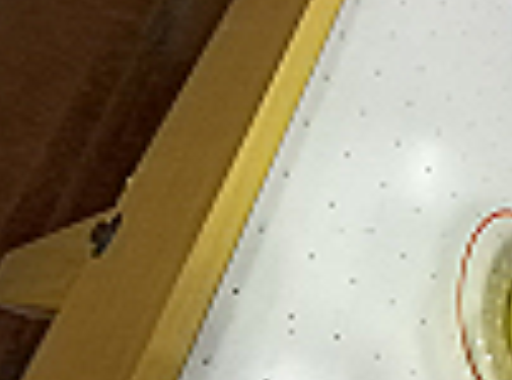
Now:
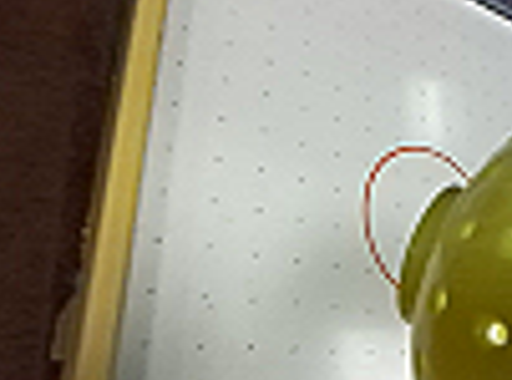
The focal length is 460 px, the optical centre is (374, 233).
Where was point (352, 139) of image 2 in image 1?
[470, 183]
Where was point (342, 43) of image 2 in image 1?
[484, 80]
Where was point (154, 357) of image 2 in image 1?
[220, 376]
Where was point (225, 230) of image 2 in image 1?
[335, 241]
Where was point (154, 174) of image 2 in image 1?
[285, 148]
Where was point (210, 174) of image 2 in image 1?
[338, 170]
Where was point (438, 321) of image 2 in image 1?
moved
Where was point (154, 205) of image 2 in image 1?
[275, 184]
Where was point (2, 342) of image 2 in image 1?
out of view
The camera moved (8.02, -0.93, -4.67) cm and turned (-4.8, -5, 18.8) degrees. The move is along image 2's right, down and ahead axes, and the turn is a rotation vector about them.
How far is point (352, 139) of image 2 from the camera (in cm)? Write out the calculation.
Same point in image 1: (470, 183)
Lens distortion: small
Without the rotation = (470, 183) rotated by (4.8, 5, -18.8) degrees = (485, 107)
Parallax in x = 485 - 352 = 133 px
Pixels from centre = 485 - 374 = 111 px
Depth = (focal length × move right - pixels from centre × move ahead) / parallax = (460 × 8.02 - 111 × (-4.67)) / 133 = (3689.2 - (-518.37)) / 133 = 4207.57 / 133 = 31.6 cm
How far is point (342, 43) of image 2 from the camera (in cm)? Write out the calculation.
Same point in image 1: (484, 80)
Lens distortion: small
Without the rotation = (484, 80) rotated by (4.8, 5, -18.8) degrees = (466, -3)
Parallax in x = 466 - 342 = 124 px
Pixels from centre = 466 - 374 = 92 px
Depth = (focal length × move right - pixels from centre × move ahead) / parallax = (460 × 8.02 - 92 × (-4.67)) / 124 = (3689.2 - (-429.64)) / 124 = 4118.84 / 124 = 33.2 cm
